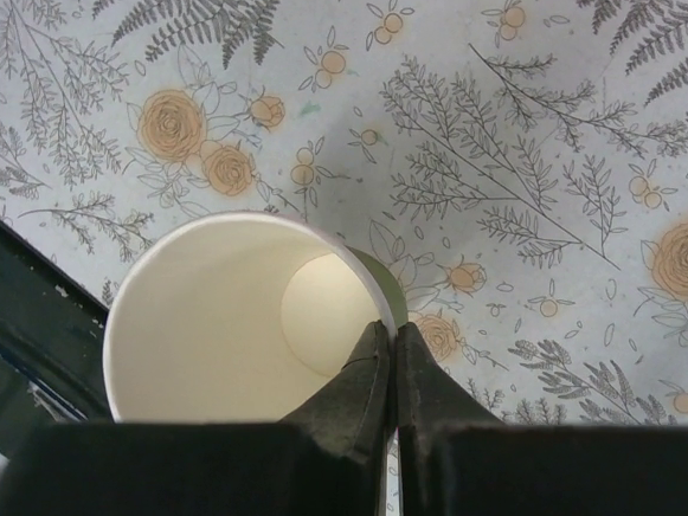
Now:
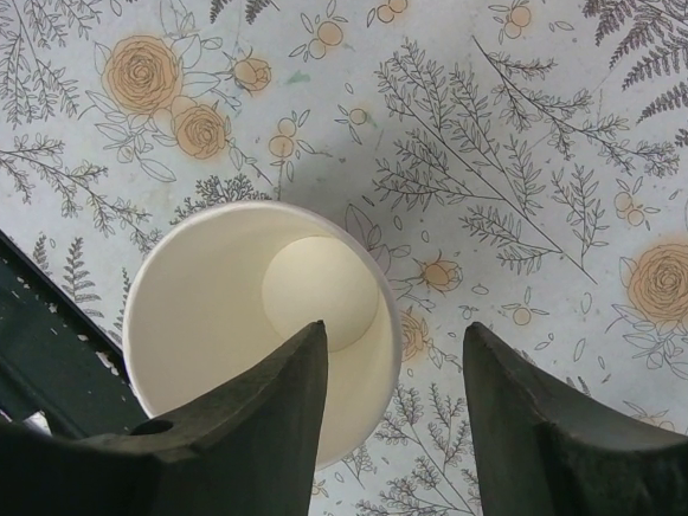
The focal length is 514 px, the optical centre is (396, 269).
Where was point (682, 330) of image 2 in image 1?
out of view
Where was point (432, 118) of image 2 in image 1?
[440, 129]
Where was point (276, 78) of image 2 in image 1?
[289, 112]
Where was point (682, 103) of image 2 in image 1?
out of view
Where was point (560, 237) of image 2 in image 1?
[578, 228]
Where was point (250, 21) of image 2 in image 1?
[259, 62]
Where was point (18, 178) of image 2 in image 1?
[80, 232]
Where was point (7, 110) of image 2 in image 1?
[63, 174]
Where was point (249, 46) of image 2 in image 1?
[261, 86]
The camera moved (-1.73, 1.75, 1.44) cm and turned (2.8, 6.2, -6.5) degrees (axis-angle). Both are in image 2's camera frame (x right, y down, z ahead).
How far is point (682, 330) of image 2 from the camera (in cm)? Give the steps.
In image 1: out of view, so can't triangulate
Estimated depth ≈ 26.4 cm
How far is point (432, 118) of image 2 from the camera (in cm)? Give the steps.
In image 1: (440, 129)
Lens distortion: small
Without the rotation = (440, 129) rotated by (-2.8, -6.2, 6.5) degrees = (398, 159)
Parallax in y = 159 − 118 = 41 px
Pixels from centre = 159 − 269 = -110 px
Depth = (focal length × move down − pixels from centre × move ahead) ÷ parallax = (514 × 1.75 − (-110) × 1.44) ÷ 41 = (899.5 − (-158.4)) ÷ 41 = 1057.9 ÷ 41 = 25.8 cm
